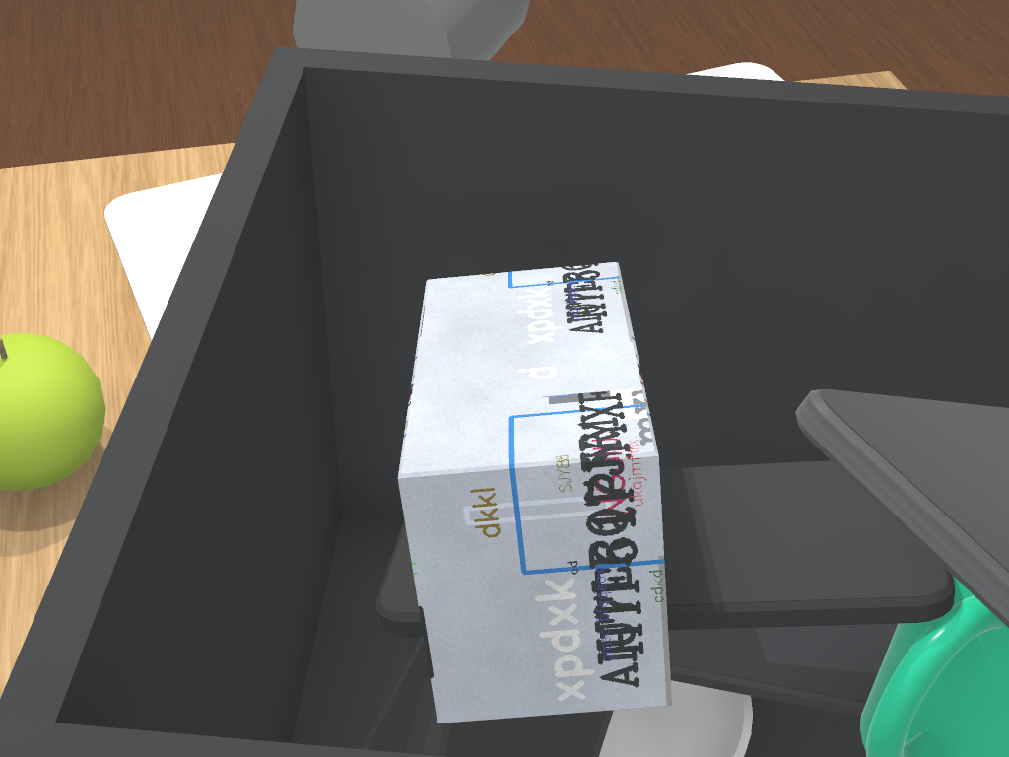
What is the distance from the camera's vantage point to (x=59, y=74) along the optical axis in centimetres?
244.1

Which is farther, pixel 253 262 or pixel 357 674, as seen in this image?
pixel 357 674

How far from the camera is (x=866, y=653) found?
45.5 cm

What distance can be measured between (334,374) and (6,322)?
240 mm

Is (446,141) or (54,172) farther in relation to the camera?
(54,172)

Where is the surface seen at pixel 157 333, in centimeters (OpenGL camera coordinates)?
(-8.4, 1.1, -30.9)

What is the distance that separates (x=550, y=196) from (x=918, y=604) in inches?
7.07

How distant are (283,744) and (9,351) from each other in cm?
35.7

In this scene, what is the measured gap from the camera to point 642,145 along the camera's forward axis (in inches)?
16.30

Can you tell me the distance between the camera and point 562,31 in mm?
2630

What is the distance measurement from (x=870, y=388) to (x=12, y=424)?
1.120ft

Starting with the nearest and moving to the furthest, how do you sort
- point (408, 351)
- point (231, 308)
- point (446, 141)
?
point (231, 308)
point (446, 141)
point (408, 351)

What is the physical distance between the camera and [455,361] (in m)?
0.36

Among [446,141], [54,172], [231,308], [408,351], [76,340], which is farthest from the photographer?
[54,172]

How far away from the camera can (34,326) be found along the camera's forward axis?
2.107 ft

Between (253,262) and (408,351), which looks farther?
(408,351)

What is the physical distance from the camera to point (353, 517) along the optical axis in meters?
0.55

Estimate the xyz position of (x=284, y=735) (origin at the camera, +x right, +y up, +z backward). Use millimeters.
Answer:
(-79, -128, -456)

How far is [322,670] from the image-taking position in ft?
1.62

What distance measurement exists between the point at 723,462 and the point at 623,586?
0.20m

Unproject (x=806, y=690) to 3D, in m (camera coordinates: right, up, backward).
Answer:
(0.105, -0.108, -0.443)

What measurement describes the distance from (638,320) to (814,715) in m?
0.17

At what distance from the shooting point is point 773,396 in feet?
1.59
